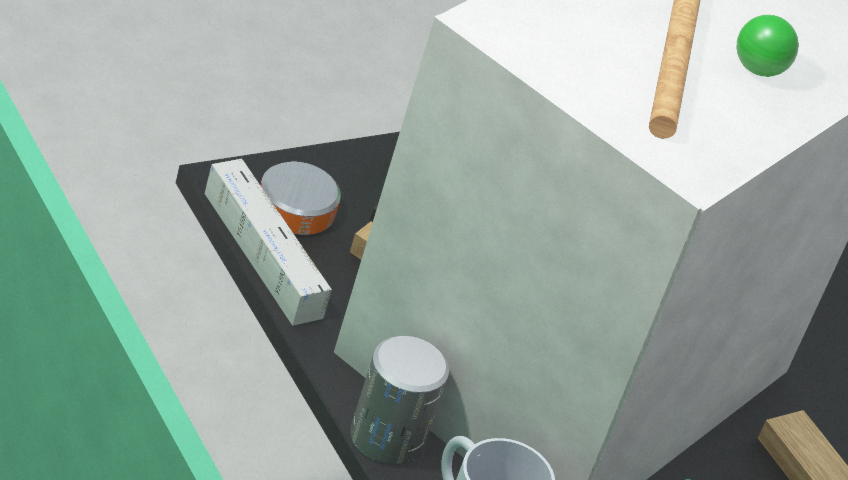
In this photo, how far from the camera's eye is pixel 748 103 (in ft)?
7.661

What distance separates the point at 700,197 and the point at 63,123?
6.065 ft

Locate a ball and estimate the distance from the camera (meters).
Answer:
(767, 45), 2.331 meters

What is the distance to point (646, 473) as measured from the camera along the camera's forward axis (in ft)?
8.383

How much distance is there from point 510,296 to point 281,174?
41.9 cm

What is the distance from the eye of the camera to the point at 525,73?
2289 mm

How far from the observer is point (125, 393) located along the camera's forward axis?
2.000 metres

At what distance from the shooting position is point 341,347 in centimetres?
258.6

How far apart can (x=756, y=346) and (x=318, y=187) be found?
19.38 inches

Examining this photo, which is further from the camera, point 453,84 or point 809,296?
point 809,296

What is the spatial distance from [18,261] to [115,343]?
198 millimetres

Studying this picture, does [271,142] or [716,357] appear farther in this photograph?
[271,142]

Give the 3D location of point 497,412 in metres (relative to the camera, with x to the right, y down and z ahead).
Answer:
(0.070, 0.165, 2.472)

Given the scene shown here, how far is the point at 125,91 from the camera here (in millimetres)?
3977

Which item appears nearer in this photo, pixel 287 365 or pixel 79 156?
pixel 287 365

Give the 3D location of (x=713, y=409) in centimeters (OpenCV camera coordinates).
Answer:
(29.2, 17.1, 260.4)

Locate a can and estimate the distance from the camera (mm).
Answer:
(302, 196), 2708 mm

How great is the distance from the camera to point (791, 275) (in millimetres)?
2532

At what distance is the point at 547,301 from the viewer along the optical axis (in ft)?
7.769
